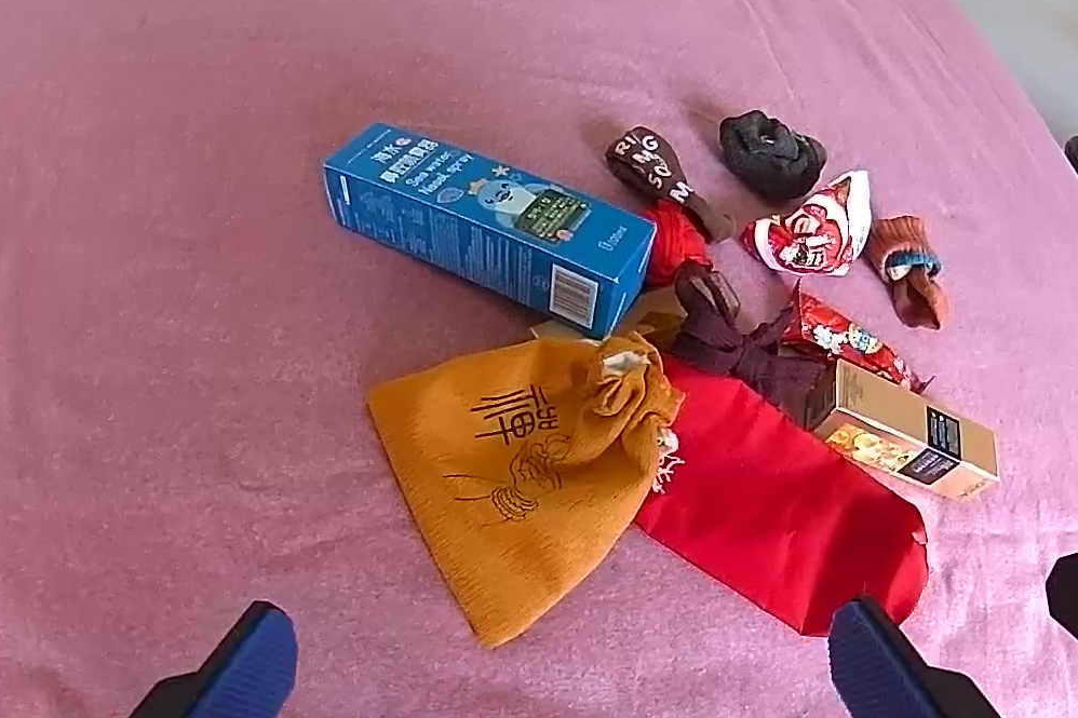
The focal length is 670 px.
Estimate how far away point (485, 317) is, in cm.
34.8
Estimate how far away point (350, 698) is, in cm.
25.8
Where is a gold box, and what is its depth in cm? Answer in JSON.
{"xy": [906, 435], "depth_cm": 33.4}
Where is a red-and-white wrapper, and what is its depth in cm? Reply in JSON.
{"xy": [814, 230], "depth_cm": 37.9}
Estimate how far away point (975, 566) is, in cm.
35.2
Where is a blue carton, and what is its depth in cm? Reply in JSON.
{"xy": [485, 225], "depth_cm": 30.1}
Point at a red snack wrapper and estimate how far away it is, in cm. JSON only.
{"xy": [841, 340], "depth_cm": 38.1}
